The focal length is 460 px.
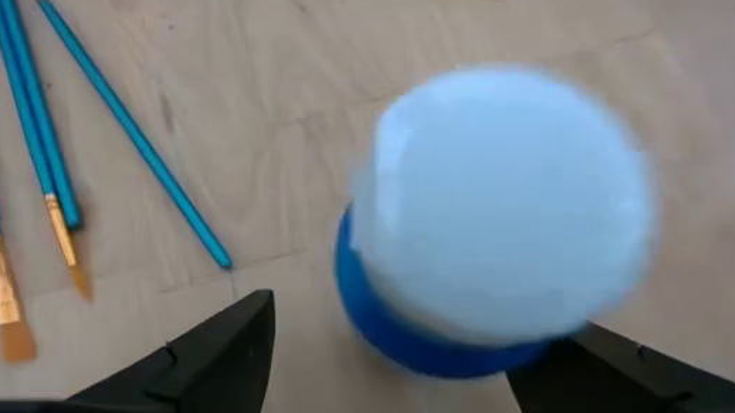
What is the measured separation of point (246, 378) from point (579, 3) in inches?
6.58

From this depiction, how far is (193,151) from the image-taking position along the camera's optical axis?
150 millimetres

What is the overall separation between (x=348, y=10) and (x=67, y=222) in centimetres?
12.1

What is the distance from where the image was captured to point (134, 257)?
0.449 ft

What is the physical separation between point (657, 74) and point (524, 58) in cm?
4.3

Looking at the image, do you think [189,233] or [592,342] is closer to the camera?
[592,342]

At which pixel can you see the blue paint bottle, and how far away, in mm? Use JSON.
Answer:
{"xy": [485, 226], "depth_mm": 63}

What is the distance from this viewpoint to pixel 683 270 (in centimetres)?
13.4

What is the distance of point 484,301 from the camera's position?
0.061 meters

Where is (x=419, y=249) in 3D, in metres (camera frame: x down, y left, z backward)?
(0.006, -0.007, -0.062)

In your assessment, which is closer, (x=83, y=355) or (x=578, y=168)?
(x=578, y=168)

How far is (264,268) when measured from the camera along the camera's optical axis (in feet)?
0.444

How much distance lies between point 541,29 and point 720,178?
74 mm

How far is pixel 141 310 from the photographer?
13.1cm

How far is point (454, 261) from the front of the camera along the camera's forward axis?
6.2 centimetres

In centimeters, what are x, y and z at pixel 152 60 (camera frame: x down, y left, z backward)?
(-5.3, 7.9, -16.4)

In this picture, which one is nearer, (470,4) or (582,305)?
(582,305)

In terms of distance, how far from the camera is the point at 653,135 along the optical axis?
15.0 centimetres
